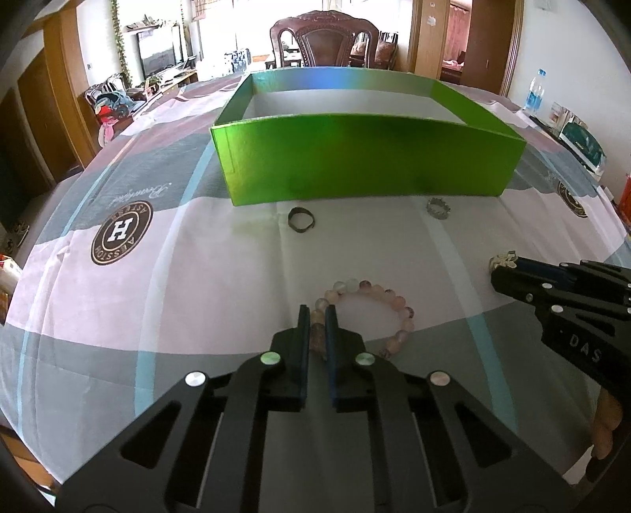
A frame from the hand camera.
What's the depth of the spot at pixel column 148, row 223 in this frame (millimeters)? Tell me briefly. It's roughly 183 millimetres from the lens.
Measure the spot at pixel column 284, row 124 to the spot at pixel column 485, row 102, straight line. (in millimeters) Tell me briefly. Approximately 759 millimetres.
closer to camera: the spot at pixel column 284, row 124 or the spot at pixel column 373, row 198? Tell me briefly. Should be the spot at pixel column 284, row 124.
